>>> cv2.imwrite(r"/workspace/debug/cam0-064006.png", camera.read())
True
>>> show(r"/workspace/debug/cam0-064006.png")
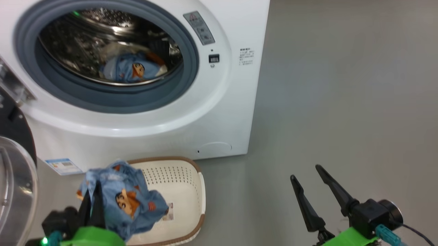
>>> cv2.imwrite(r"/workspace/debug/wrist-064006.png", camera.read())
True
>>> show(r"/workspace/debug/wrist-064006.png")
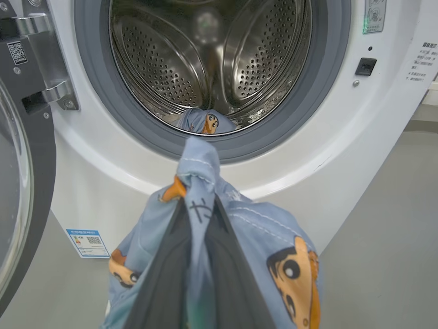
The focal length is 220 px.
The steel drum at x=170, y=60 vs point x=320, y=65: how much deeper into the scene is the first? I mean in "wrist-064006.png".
0.26 metres
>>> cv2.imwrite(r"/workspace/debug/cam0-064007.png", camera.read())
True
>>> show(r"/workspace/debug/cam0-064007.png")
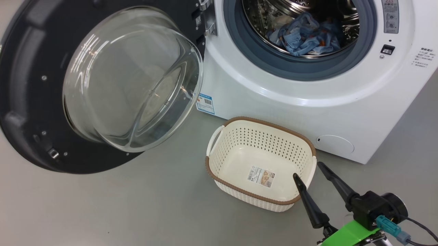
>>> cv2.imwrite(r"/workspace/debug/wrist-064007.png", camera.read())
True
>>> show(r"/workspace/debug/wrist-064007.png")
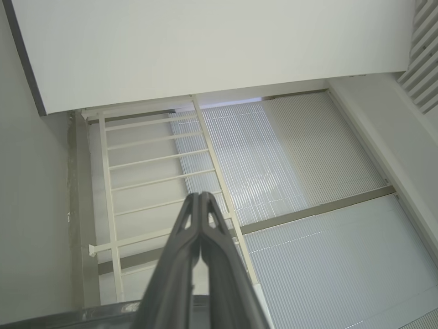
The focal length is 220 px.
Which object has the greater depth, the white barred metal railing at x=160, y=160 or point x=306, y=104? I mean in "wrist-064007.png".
point x=306, y=104
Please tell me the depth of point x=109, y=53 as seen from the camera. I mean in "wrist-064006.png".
0.25 metres
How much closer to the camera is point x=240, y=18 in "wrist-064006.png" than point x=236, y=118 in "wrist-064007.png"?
1.16 metres
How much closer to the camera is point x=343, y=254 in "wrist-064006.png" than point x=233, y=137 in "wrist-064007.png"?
1.02 metres
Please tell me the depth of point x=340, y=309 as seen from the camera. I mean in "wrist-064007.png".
1.23 metres
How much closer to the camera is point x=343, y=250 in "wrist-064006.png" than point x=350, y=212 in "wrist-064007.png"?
0.89 metres
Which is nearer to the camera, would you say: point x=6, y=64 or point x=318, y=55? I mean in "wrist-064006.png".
point x=6, y=64
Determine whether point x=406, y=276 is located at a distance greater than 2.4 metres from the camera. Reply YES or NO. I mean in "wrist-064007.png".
NO
